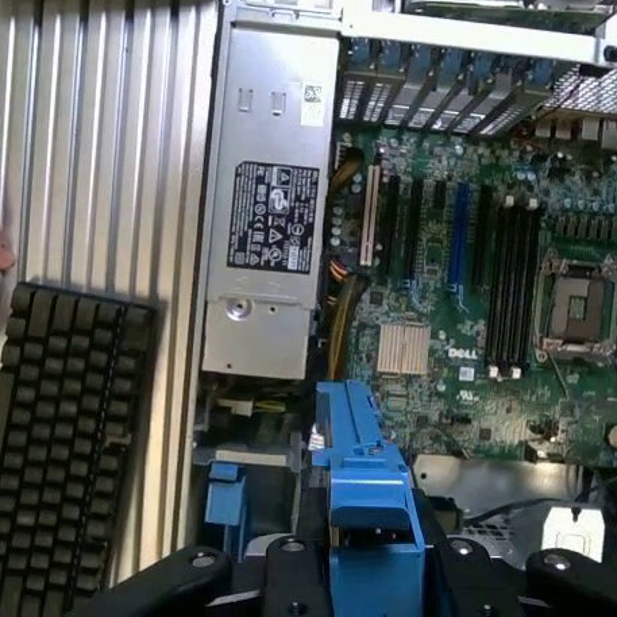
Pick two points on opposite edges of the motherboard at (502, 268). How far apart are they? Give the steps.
True size: about 28.9 cm
Opposite edges: (494, 458), (509, 139)
Apparent size = sqrt((509 - 494)^2 + (458 - 139)^2) = 319 px
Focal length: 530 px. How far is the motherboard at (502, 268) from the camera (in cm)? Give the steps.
Distance from the camera = focal length * true size / apparent size = 530 * 28.9 / 319 = 48.0 cm
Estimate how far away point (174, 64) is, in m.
0.483
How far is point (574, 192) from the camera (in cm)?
47.9
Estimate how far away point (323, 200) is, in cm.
32.4
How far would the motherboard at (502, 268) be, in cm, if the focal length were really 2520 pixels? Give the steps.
Distance from the camera = focal length * true size / apparent size = 2520 * 28.9 / 319 = 228.3 cm
